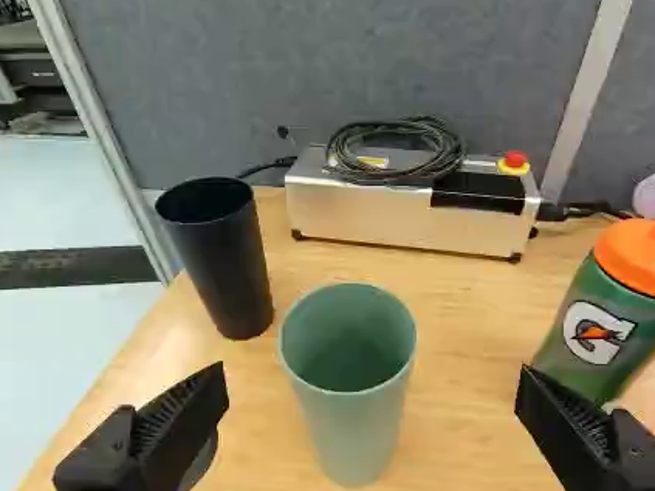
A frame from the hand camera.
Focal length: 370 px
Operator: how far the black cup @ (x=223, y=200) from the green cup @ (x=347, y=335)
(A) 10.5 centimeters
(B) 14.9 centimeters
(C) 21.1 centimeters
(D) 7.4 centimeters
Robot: (C) 21.1 centimeters
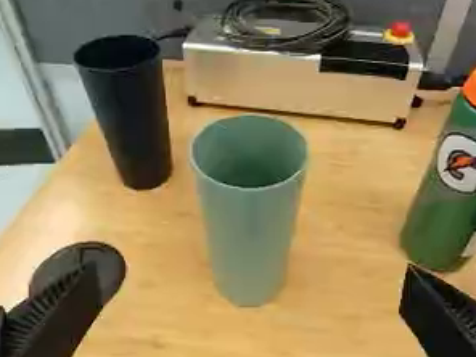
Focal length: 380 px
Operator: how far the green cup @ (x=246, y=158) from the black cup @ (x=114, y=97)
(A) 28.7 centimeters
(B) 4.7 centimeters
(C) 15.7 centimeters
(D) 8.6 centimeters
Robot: (C) 15.7 centimeters
